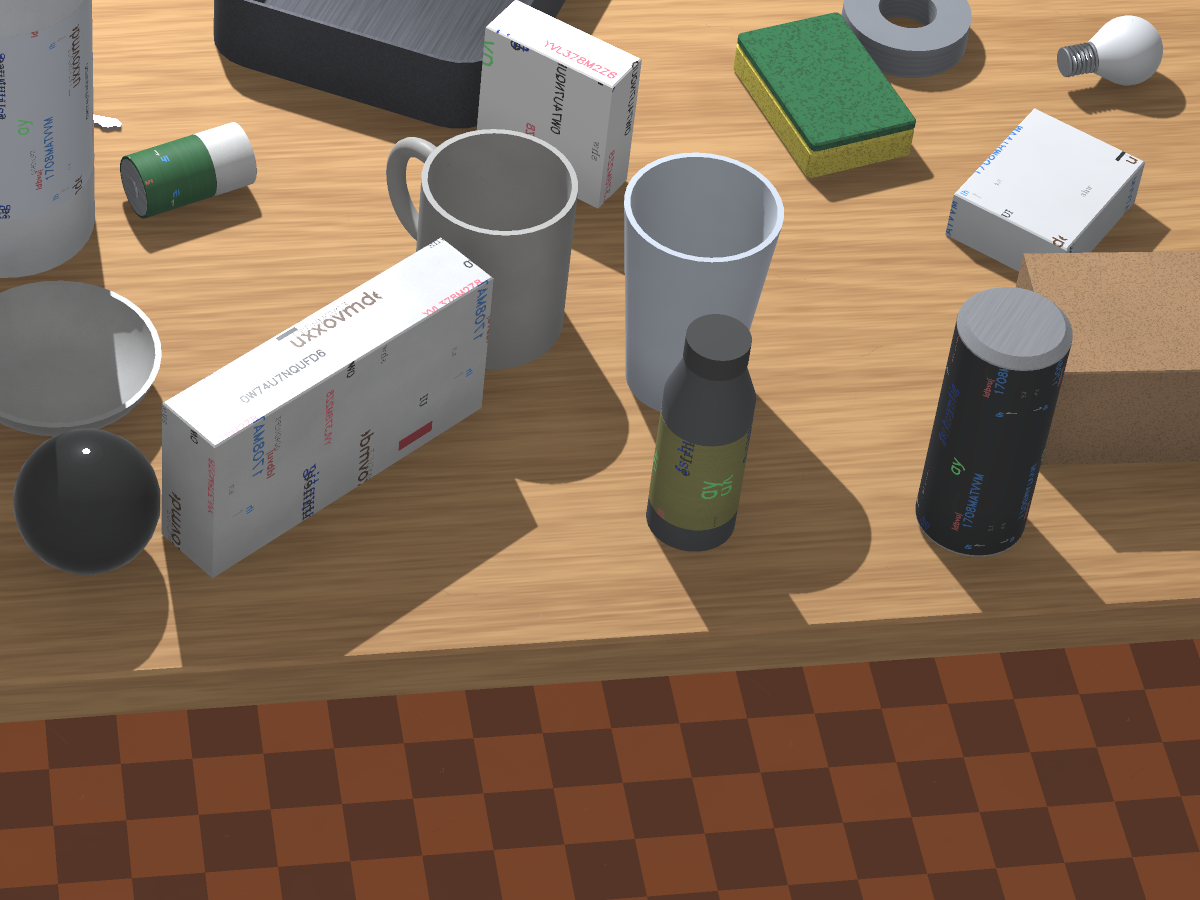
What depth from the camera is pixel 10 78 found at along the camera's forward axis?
1.725 metres

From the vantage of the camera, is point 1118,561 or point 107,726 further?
point 107,726

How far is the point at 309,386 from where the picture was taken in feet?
5.449

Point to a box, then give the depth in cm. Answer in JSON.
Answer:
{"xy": [324, 406], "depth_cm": 167.7}

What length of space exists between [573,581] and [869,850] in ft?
2.548

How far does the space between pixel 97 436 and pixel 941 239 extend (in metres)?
0.478

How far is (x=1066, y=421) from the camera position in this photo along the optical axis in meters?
1.770

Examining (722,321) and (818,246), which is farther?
(818,246)

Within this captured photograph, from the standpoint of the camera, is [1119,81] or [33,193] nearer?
[33,193]

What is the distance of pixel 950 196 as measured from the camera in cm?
192.1

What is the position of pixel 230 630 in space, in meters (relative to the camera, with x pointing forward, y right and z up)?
(1.674, -0.168, -0.082)

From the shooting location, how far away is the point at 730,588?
1.718 metres

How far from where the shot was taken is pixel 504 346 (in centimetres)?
179.3

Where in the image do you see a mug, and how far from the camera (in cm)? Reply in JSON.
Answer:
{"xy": [498, 199], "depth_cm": 182.0}

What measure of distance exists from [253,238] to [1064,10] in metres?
0.488

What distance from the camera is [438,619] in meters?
1.689

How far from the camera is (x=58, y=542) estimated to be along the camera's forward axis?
1649mm

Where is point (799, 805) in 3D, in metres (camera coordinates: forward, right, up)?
(2.458, 0.133, -0.238)

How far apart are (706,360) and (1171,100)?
0.454 m
